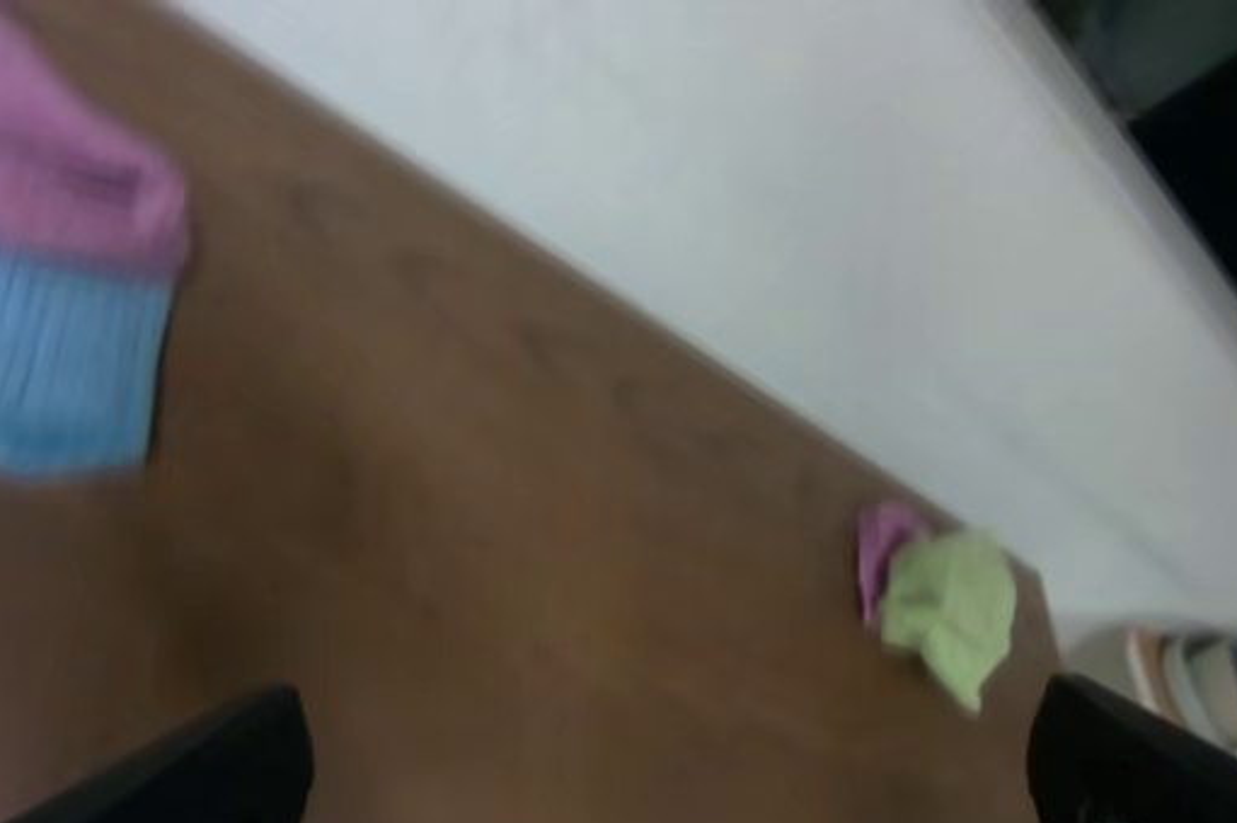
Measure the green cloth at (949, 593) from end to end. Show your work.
Real size ≈ 14.6 cm
Opposite edges: (937, 678), (959, 534)
Size in pixels = √((959 - 937)² + (678 - 534)²) = 146 px
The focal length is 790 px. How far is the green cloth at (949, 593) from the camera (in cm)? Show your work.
Depth = focal length · real size / size in pixels = 790 · 14.6 / 146 = 79.0 cm
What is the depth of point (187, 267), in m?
0.457
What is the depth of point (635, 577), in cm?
59.5
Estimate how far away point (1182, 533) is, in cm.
109.5
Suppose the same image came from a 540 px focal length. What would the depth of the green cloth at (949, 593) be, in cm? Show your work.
Depth = focal length · real size / size in pixels = 540 · 14.6 / 146 = 54.0 cm
